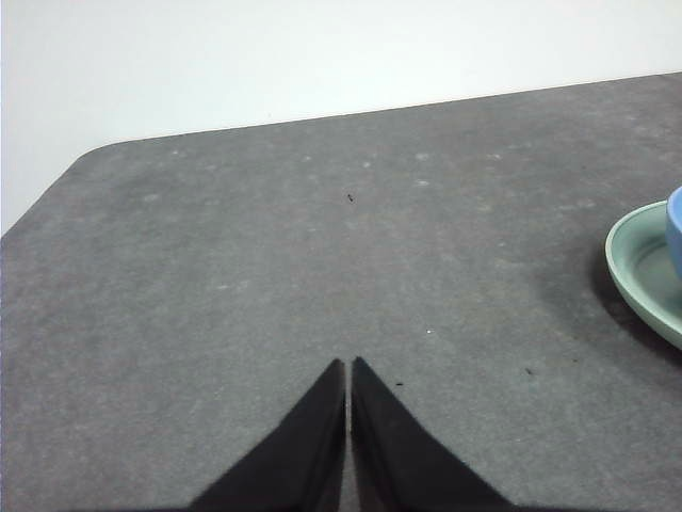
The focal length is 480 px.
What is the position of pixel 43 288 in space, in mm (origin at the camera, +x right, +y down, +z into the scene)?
(-242, 25, 386)

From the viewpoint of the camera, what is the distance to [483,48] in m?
0.68

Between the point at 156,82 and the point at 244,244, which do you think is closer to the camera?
the point at 244,244

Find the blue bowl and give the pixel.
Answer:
(676, 230)

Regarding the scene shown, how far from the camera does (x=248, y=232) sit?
17.09 inches

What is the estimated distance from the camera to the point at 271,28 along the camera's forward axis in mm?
630

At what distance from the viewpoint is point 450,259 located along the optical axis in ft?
1.22

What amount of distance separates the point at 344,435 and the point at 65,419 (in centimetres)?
22.8

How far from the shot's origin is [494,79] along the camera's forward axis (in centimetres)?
70.7

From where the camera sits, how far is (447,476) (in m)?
0.07

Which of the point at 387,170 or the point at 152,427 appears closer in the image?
the point at 152,427

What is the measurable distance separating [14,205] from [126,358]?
0.55 meters

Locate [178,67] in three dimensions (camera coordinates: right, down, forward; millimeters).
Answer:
(-225, -249, 642)

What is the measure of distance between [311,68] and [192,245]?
1.168 ft

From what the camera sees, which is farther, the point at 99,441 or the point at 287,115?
the point at 287,115

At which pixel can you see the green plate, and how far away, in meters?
[639,261], 0.346 meters

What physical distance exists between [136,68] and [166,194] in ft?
0.75

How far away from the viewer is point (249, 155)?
23.61 inches

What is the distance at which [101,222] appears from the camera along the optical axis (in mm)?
477
